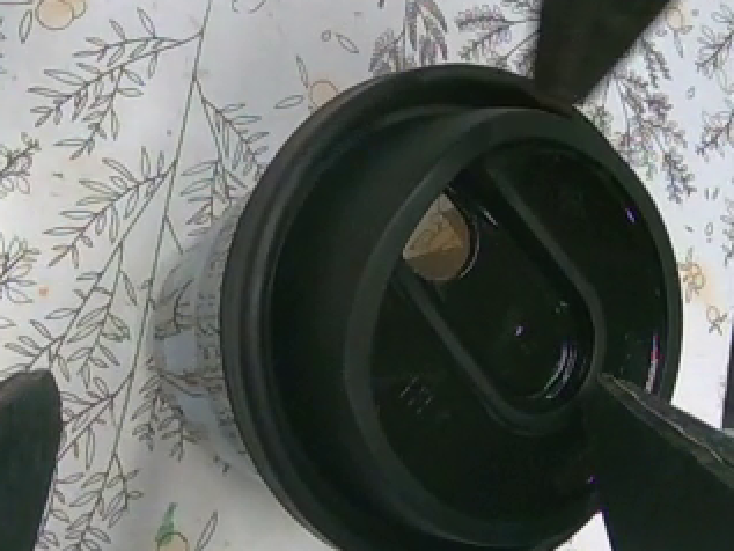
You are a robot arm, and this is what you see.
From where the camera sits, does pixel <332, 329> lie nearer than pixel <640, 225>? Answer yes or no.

yes

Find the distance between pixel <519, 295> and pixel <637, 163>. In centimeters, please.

roughly 18 cm

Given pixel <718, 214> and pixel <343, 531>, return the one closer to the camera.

Pixel <343, 531> is closer to the camera.

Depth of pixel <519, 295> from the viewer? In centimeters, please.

I'd estimate 15 cm.

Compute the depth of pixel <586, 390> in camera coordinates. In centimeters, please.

15 cm from the camera.

